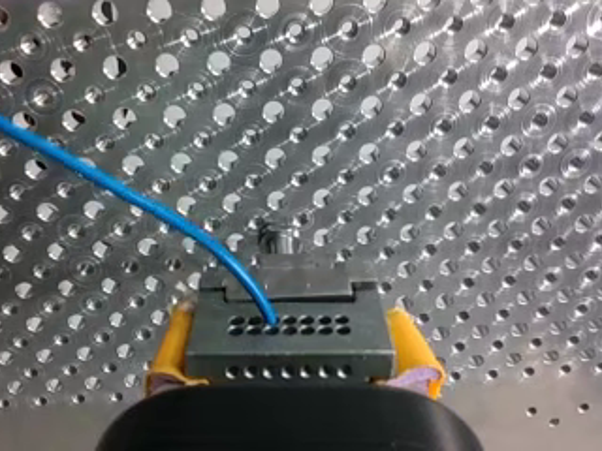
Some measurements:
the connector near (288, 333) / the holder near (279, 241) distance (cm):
13.2
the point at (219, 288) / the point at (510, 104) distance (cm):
16.3
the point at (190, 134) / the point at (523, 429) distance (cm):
25.2
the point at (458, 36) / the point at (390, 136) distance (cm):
4.5
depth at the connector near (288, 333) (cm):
11.9
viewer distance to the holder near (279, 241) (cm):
25.0
